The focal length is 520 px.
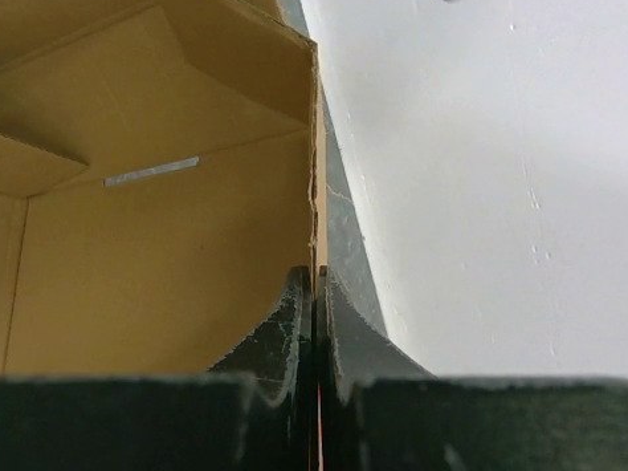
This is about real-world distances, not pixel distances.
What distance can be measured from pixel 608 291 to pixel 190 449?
57.3 cm

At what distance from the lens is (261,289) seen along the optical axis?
203 millimetres

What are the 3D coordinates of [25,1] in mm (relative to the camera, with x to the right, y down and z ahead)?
(-100, -81, 176)

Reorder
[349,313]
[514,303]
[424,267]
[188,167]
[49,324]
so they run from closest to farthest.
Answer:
[349,313], [188,167], [49,324], [514,303], [424,267]

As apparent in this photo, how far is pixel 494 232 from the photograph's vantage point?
55.2cm

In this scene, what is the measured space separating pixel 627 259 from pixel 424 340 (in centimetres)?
24.1

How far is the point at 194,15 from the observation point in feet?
0.571

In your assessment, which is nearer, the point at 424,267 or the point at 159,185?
the point at 159,185

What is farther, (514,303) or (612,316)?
(514,303)

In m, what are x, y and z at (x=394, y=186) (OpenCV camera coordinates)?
(0.092, -0.056, 0.591)

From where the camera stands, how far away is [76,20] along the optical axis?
0.189m

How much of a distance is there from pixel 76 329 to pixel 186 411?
0.773 feet

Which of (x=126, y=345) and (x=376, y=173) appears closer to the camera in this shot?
(x=126, y=345)

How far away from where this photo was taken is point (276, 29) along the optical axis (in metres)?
0.163

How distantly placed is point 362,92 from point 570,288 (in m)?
0.305

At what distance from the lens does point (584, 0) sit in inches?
17.71

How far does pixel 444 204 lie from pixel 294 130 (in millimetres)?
401

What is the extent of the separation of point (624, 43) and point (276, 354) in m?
0.494

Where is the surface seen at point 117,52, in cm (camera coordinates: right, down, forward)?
(-7.7, -7.2, 20.1)

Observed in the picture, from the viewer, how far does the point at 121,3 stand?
18.4 centimetres

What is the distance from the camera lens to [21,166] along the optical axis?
0.238 m

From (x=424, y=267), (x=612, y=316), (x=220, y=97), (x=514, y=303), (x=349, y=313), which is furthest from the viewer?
(x=424, y=267)

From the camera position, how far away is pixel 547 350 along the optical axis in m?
0.563
